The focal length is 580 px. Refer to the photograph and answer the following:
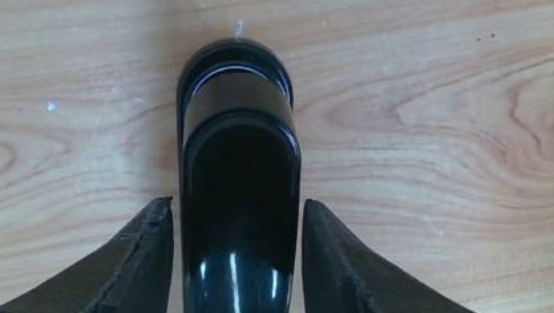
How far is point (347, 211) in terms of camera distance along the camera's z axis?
20.1 centimetres

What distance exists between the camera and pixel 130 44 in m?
0.177

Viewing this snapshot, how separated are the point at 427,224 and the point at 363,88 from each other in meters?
0.055

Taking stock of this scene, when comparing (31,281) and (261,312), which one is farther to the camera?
(31,281)

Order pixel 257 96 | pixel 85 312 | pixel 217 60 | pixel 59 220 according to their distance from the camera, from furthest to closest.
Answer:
pixel 59 220
pixel 217 60
pixel 257 96
pixel 85 312

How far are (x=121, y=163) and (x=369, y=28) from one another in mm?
92

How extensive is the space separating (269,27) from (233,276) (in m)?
0.083

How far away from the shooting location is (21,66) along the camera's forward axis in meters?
0.175

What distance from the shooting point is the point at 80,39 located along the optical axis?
0.573ft

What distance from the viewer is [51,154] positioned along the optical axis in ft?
0.605

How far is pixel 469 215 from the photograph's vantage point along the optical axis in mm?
206

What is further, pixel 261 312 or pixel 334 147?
pixel 334 147

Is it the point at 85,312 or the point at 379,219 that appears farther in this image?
the point at 379,219

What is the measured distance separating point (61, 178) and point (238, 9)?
0.080 metres

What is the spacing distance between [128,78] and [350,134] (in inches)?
2.93

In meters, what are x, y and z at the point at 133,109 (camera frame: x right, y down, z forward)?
(-0.046, -0.015, 0.183)

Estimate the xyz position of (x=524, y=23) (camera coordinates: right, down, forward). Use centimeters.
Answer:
(7.9, -4.3, 18.7)

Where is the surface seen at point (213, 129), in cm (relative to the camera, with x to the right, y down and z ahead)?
(-1.4, -0.6, 12.5)

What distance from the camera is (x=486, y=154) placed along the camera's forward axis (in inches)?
7.85

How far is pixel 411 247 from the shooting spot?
0.679 ft

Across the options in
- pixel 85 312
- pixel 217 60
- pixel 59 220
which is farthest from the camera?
pixel 59 220

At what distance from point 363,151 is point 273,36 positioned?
4.9 cm

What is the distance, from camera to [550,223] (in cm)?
21.0
